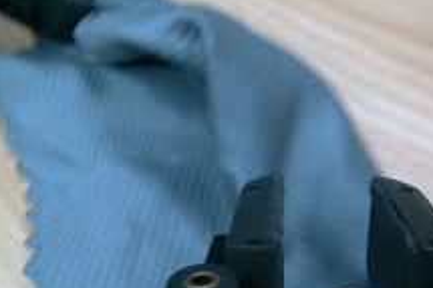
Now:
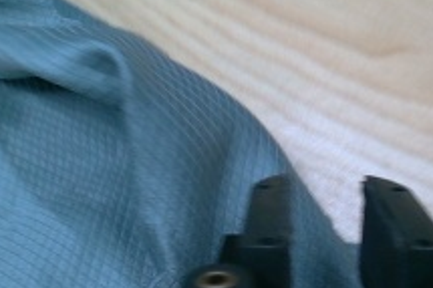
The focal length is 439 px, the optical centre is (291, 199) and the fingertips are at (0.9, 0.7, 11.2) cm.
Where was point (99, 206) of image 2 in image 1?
[176, 165]
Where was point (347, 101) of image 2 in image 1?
[405, 85]
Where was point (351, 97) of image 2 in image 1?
[409, 81]
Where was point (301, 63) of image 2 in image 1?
[362, 50]
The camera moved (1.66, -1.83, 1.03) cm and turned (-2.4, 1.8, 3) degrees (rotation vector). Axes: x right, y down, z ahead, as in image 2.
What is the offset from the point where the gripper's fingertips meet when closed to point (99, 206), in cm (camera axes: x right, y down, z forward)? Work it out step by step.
In image 1: (176, 165)
Lens distortion: small
Without the rotation = (176, 165) rotated by (2.4, -1.8, -3) degrees = (159, 153)
Parallax in x = 159 - 99 = 60 px
Pixels from centre = 159 - 291 = -132 px
Depth = (focal length · move right - pixels from centre · move ahead) / parallax = (439 · 1.66 - (-132) · 1.03) / 60 = (728.74 - (-135.96)) / 60 = 864.7 / 60 = 14.4 cm
Right of the camera = (x - centre x) · depth / focal length = (99 - 291) · 14.4 / 439 = -6.3 cm
Down from the camera = (y - centre y) · depth / focal length = (206 - 199) · 14.4 / 439 = 0.2 cm
From the fingertips = (right, down, depth) - fingertips = (-6.3, 0.2, 14.4) - (0.9, 0.7, 11.2) = (-7.2, -0.5, 3.2) cm
If I closed now, would that point be between the fingertips? no
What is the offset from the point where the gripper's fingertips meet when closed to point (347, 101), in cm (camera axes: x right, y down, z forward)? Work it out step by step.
In image 1: (405, 85)
Lens distortion: small
Without the rotation = (405, 85) rotated by (2.4, -1.8, -3) degrees = (385, 61)
Parallax in y = 61 - 101 = -40 px
Pixels from centre = 61 - 199 = -138 px
Depth = (focal length · move down - pixels from centre · move ahead) / parallax = (439 · (-1.83) - (-138) · 1.03) / (-40) = (-803.37 - (-142.14)) / (-40) = -661.23 / (-40) = 16.5 cm
Right of the camera = (x - centre x) · depth / focal length = (347 - 291) · 16.5 / 439 = 2.1 cm
Down from the camera = (y - centre y) · depth / focal length = (101 - 199) · 16.5 / 439 = -3.7 cm
From the fingertips = (right, down, depth) - fingertips = (2.1, -3.7, 16.5) - (0.9, 0.7, 11.2) = (1.2, -4.4, 5.3) cm
If I closed now, would that point be between the fingertips? no
